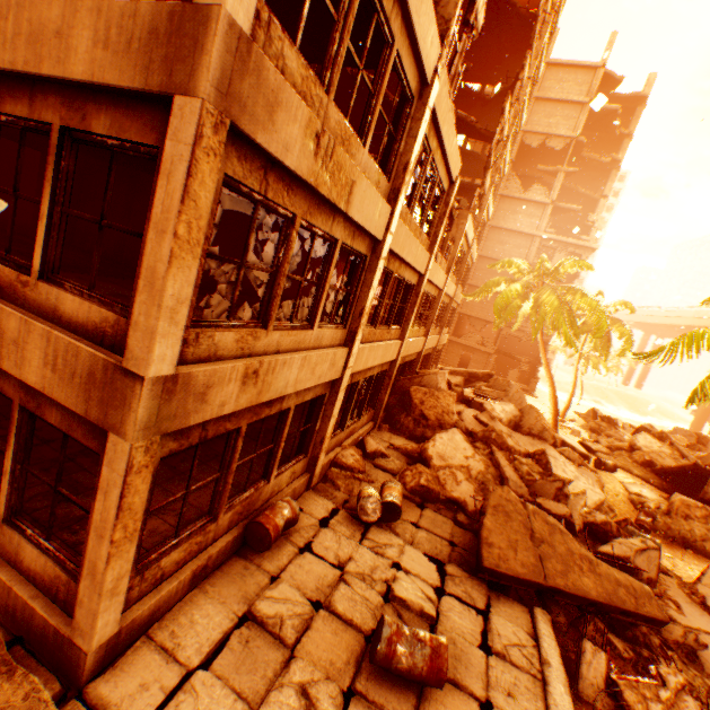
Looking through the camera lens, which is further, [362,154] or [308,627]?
[362,154]

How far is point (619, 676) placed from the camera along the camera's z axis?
5664 mm

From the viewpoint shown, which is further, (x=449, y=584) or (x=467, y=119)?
(x=467, y=119)

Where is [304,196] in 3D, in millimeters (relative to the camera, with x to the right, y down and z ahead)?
(-656, -2046, 4661)

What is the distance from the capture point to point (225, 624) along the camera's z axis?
4.82 meters

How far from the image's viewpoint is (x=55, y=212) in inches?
149

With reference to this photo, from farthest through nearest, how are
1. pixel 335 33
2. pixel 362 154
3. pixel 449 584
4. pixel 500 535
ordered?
pixel 500 535 > pixel 449 584 > pixel 362 154 > pixel 335 33

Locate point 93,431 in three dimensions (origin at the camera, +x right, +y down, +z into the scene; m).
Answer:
(-2.68, 0.79, 3.71)

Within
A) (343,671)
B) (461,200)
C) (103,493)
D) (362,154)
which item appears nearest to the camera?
(103,493)

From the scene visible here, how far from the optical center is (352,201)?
5657mm

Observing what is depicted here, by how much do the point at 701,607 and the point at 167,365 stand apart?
12.5 metres

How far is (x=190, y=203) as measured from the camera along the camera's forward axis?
3024mm

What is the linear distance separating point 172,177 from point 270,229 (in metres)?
13.9

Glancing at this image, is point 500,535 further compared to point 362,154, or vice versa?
point 500,535

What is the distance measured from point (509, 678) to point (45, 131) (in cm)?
903

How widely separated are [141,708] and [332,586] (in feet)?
9.40

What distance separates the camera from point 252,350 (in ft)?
15.7

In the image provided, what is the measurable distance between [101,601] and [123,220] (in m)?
10.3

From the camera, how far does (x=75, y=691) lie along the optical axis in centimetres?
388

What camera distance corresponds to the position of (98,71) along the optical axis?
10.4 ft

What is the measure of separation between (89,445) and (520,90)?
964 inches

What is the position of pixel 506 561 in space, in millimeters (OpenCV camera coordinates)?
(2947, 4020, 7057)

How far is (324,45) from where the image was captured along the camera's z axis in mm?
7078
